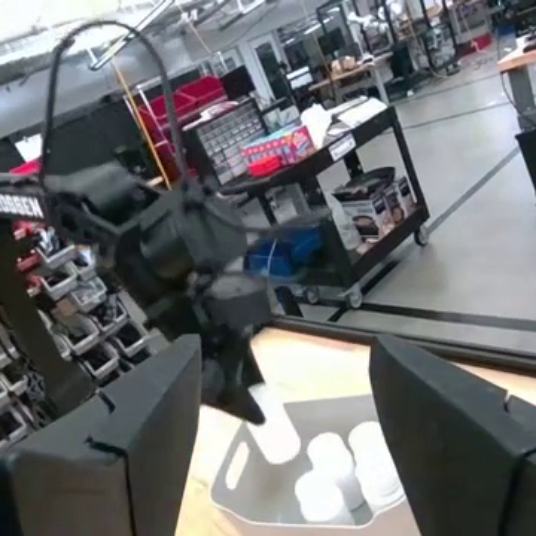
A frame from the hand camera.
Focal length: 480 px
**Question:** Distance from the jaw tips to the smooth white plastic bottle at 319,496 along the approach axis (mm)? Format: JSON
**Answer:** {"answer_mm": 235}

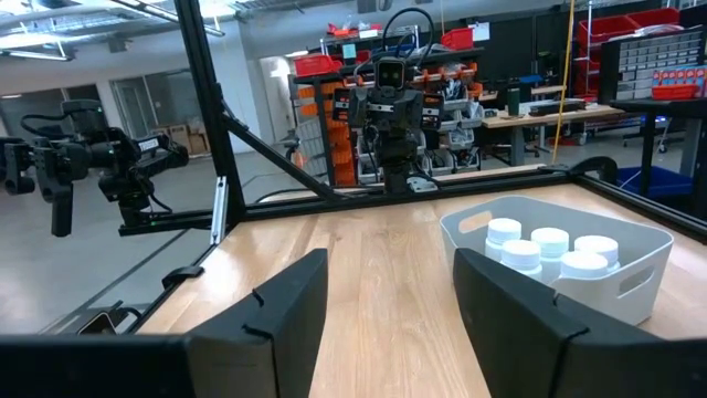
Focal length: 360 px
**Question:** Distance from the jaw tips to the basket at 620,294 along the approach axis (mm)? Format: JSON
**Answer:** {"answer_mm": 173}

